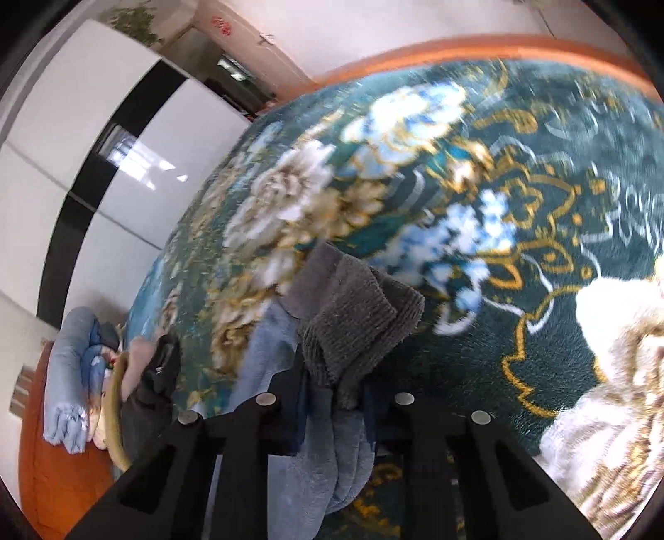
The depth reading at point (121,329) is 117.5 centimeters.
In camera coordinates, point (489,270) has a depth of 13.7 centimeters.
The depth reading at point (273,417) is 7.3 centimeters.
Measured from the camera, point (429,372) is 13.9 centimeters away.
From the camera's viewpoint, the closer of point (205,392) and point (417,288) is point (417,288).
